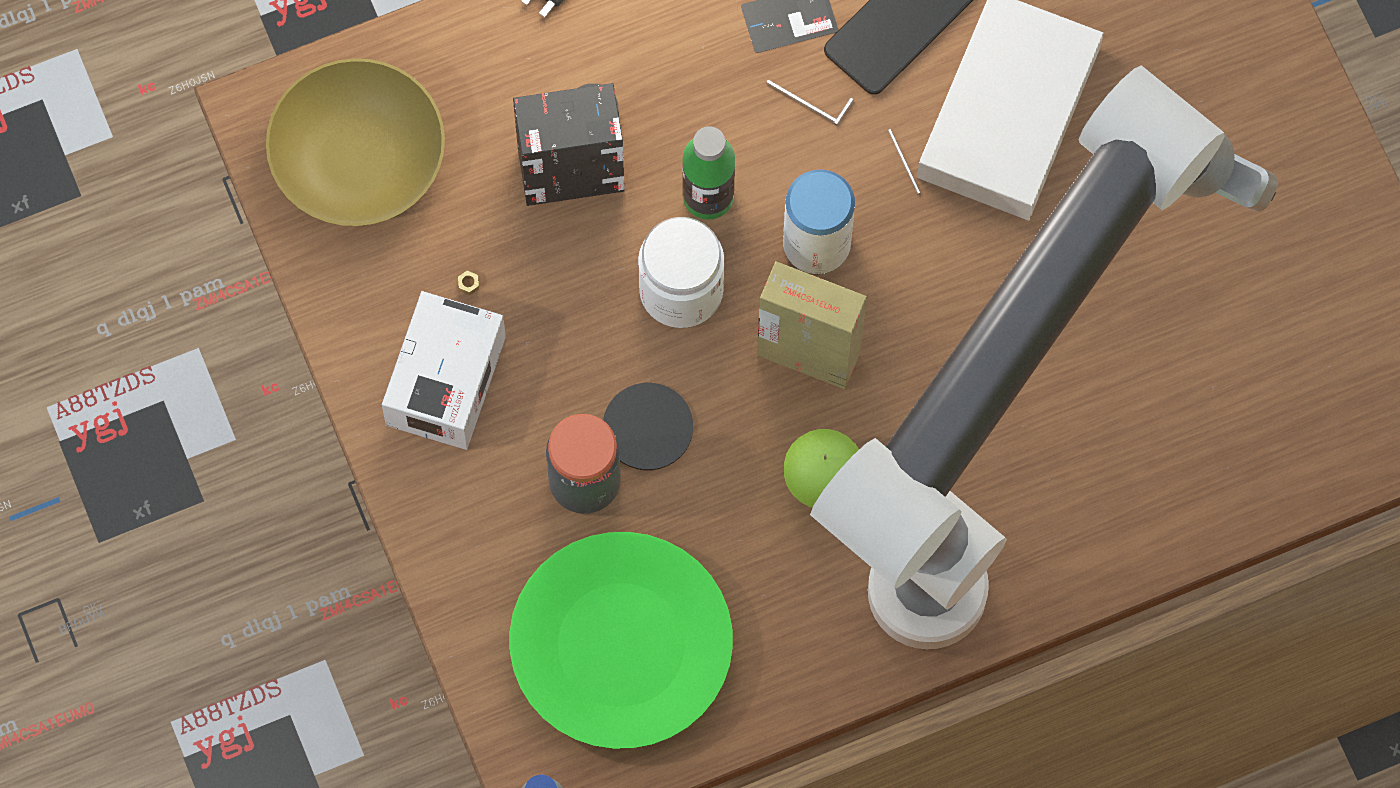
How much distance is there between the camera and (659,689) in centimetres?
428.3

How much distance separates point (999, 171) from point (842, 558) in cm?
40.9

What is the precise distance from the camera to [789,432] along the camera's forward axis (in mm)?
4364

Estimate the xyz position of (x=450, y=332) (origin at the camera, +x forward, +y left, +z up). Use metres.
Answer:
(4.321, 0.237, 0.058)

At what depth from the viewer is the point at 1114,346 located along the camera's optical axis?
14.408 feet

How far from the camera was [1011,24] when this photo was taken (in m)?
4.445

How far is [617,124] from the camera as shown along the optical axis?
4305 mm

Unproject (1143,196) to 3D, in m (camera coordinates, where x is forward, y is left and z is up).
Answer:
(3.902, -0.381, 0.169)

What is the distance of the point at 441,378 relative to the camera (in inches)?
169.59

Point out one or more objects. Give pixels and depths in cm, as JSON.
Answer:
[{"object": "box", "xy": [810, 325], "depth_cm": 423.8}, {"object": "hex key", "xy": [811, 106], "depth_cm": 446.0}]

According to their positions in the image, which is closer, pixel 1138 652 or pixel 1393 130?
pixel 1138 652

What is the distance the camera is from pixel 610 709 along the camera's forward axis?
4.275m

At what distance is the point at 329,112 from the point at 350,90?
0.030m

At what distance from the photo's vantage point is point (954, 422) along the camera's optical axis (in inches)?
149.67

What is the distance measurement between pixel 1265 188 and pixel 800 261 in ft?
1.753

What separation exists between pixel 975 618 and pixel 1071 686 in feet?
0.760

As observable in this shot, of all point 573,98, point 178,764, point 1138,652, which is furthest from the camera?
point 178,764

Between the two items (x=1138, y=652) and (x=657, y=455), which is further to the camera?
(x=657, y=455)
